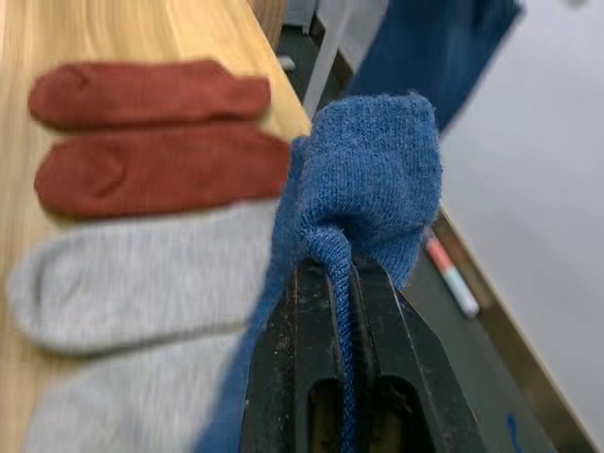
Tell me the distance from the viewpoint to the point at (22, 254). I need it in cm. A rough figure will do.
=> around 20 centimetres
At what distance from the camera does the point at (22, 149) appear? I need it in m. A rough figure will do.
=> around 0.24 metres
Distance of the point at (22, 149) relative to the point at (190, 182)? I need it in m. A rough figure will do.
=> around 0.11 metres
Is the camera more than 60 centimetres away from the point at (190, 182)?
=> no
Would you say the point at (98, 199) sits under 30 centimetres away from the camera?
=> yes
